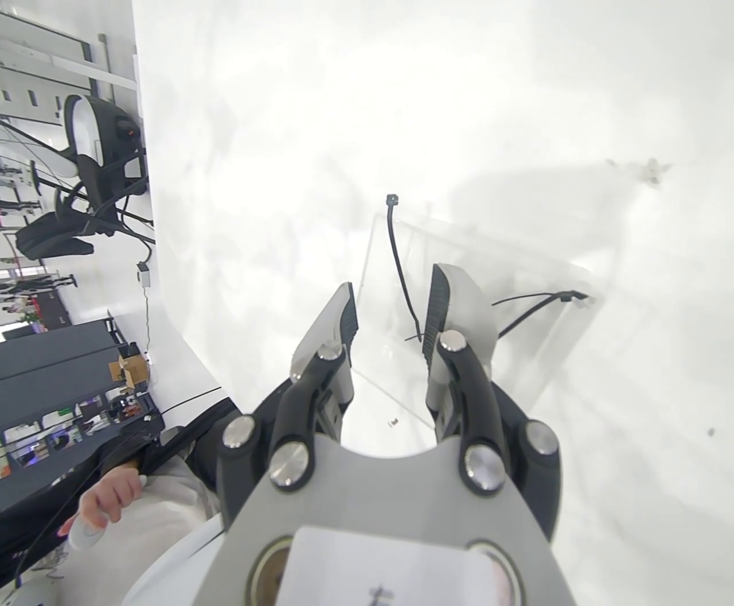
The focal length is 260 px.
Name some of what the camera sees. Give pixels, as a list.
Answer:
- clear acrylic stand [531,277]

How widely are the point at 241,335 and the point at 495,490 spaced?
329mm

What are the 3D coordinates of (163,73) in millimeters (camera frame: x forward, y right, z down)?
(282, -250, -233)

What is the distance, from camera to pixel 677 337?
0.330 ft

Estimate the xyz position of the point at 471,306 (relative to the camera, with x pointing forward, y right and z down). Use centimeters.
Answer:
(9.1, 2.9, 0.8)

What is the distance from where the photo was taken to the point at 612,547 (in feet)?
0.426

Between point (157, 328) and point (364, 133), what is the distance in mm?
4074

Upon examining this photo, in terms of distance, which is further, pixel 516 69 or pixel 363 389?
pixel 363 389

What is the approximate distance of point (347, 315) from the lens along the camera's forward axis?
10.2 centimetres

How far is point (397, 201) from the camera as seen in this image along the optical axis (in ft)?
0.506

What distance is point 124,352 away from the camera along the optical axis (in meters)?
3.771

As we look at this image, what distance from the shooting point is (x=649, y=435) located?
0.112 metres

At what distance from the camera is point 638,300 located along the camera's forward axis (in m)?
0.105

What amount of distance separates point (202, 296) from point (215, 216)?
0.134 metres

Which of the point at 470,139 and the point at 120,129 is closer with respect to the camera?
the point at 470,139

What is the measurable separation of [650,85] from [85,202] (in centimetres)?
273.7

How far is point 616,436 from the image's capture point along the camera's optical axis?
11.9cm
